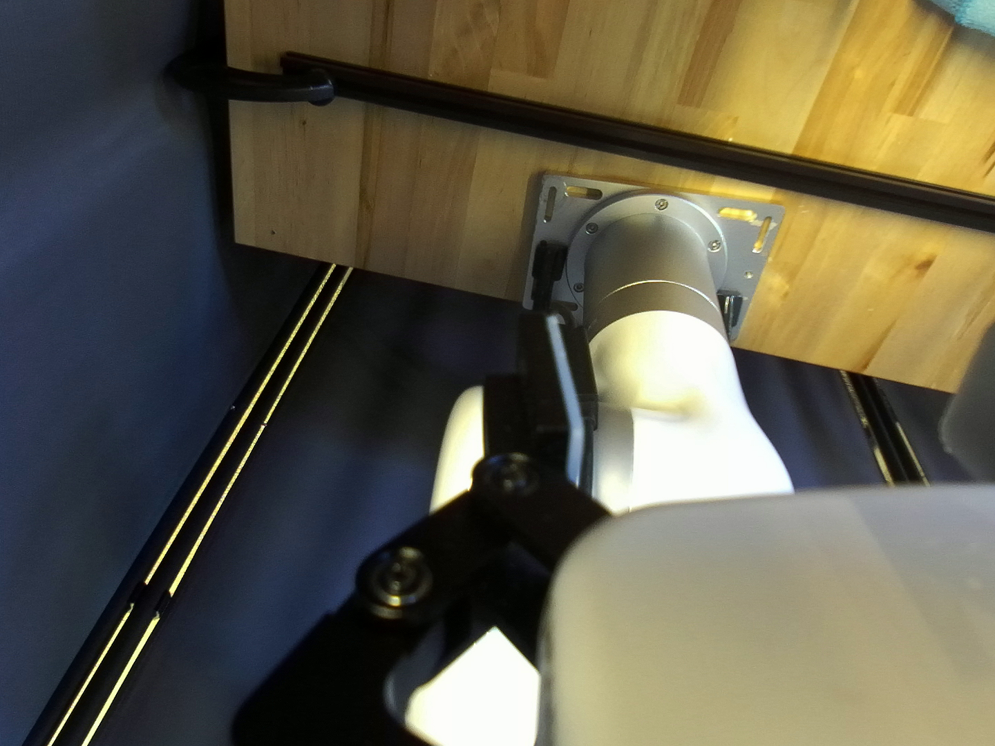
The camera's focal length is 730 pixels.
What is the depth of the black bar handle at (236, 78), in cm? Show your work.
Physical size ≈ 12.0 cm
Edge pixels: (167, 69), (335, 92)
Apparent size = sqrt((335 - 167)^2 + (92 - 69)^2) = 170 px
Depth = focal length * physical size / apparent size = 730 * 12.0 / 170 = 51.5 cm
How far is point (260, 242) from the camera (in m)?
0.636
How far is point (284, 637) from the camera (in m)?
0.656
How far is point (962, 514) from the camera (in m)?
0.077
